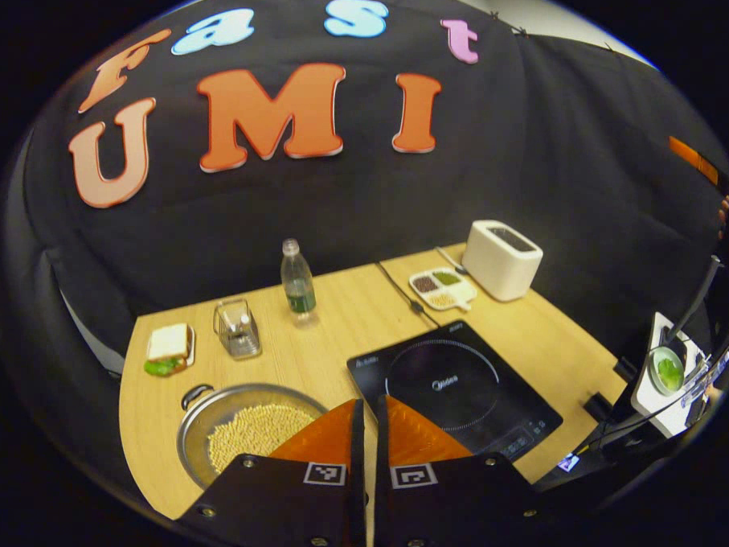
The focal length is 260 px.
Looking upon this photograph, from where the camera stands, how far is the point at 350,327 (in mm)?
526

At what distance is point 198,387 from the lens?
13.98 inches

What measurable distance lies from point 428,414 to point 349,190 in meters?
0.61

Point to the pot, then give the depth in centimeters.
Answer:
[240,432], 29.3 centimeters

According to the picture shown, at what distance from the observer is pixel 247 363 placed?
1.410ft

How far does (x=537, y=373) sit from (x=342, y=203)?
65.2 cm

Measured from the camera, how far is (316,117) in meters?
0.49

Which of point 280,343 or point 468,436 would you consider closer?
point 468,436

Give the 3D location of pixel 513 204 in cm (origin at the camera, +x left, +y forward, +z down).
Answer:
(-55.2, 81.1, -29.2)

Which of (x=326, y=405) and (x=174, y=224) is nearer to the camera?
(x=326, y=405)

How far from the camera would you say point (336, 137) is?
54.0 centimetres

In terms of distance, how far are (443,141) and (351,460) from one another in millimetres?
828

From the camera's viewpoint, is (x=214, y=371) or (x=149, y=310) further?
(x=149, y=310)

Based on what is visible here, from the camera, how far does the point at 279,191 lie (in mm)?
571

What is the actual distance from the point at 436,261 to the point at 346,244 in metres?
0.29

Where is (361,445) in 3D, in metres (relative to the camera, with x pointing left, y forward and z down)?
(0.001, 0.080, 0.077)

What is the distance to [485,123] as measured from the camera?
65.9 centimetres

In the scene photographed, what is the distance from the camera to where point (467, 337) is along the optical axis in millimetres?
426
